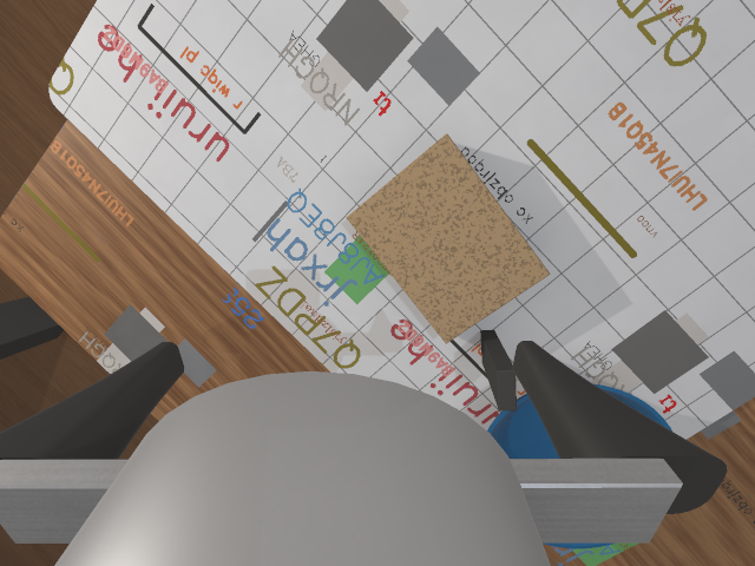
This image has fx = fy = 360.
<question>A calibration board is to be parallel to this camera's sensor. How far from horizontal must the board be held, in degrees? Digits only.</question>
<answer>15</answer>
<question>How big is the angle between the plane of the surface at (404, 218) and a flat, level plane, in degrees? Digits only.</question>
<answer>0</answer>
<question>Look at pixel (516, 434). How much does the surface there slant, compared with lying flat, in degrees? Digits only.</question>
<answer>0</answer>
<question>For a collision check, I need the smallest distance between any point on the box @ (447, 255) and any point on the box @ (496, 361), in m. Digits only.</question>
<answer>0.019</answer>
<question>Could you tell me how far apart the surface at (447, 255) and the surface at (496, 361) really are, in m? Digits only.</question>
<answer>0.087</answer>
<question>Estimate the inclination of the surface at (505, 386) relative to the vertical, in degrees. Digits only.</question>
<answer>89</answer>
